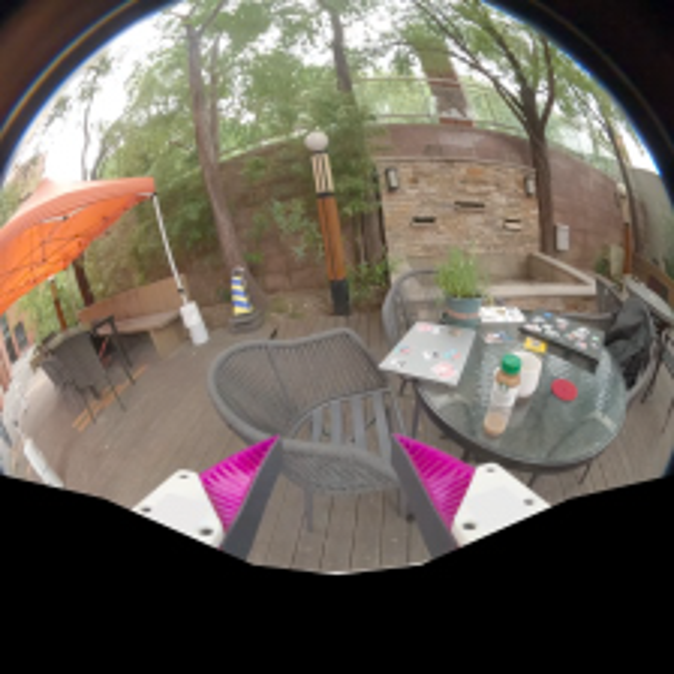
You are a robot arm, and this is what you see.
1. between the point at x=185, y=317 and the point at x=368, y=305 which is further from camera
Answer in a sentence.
Of the point at x=185, y=317 and the point at x=368, y=305, the more distant from the viewpoint is the point at x=368, y=305.
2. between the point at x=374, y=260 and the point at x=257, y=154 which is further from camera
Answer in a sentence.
Of the point at x=374, y=260 and the point at x=257, y=154, the more distant from the viewpoint is the point at x=374, y=260.
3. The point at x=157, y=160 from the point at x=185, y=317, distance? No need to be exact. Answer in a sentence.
The point at x=157, y=160 and the point at x=185, y=317 sit about 227 centimeters from each other.
